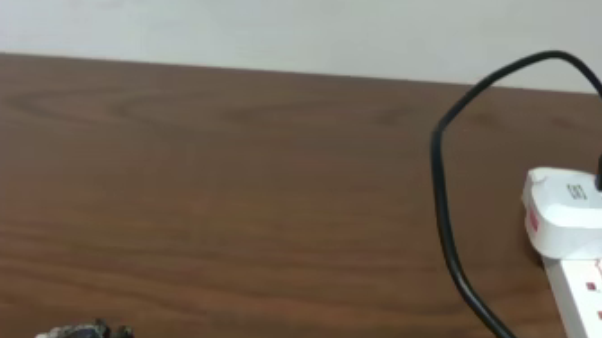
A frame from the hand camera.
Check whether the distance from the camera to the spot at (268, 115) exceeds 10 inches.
yes

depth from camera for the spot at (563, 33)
Around 55.8 centimetres.

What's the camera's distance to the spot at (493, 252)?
Approximately 35.9 centimetres.

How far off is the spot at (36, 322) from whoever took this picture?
Somewhere near 33.6 centimetres.

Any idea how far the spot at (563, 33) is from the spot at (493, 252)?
~31.2 centimetres

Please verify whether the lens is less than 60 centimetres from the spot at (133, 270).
yes

